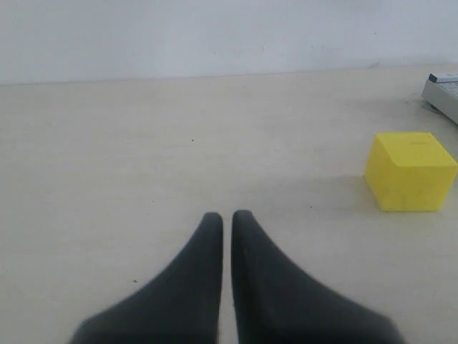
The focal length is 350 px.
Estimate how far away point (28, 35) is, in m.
0.60
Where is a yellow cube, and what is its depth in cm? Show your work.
Pixel: (411, 171)
Edge pixels: (411, 132), (411, 210)
Span in pixels = 210 - 132 = 78 px
True span ≈ 8.3 cm
Distance = focal length × true span / span in pixels = 350 × 8.3 / 78 = 37.2 cm
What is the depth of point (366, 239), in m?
0.34
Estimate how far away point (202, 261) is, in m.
0.08
